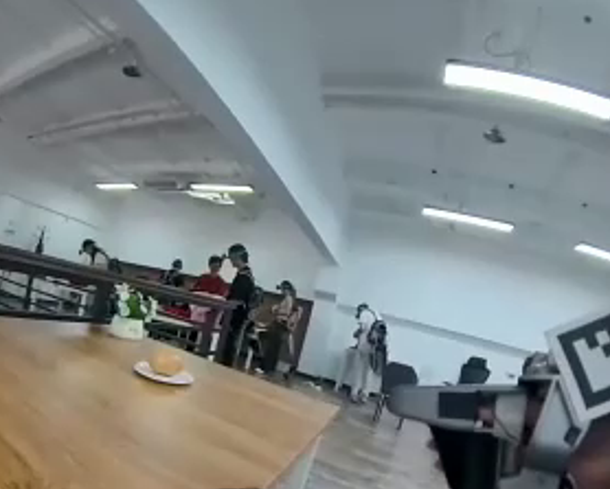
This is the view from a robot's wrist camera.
Estimate how far the plate at (154, 376) lies from point (380, 44) in the physical scene. Roughly is fine. Reply in plain English. Not visible? Then just say 'not visible'.
approx 3.4 m
Figure out whether point (185, 185) or point (314, 218) is nearer the camera. Reply in plain English.
That would be point (314, 218).
